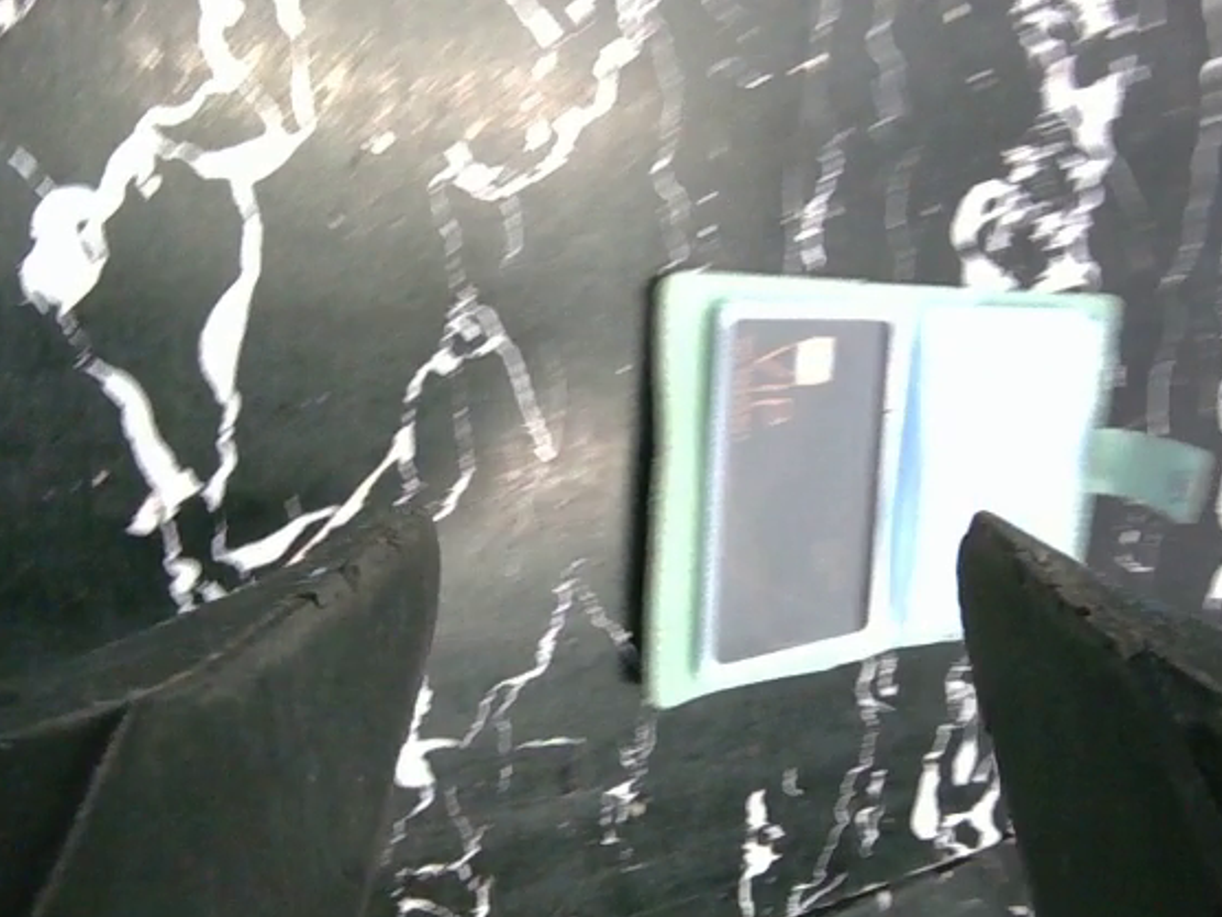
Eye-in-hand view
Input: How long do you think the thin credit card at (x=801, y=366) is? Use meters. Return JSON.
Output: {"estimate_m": 0.085}
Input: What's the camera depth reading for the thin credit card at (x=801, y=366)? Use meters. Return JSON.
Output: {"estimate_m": 0.234}
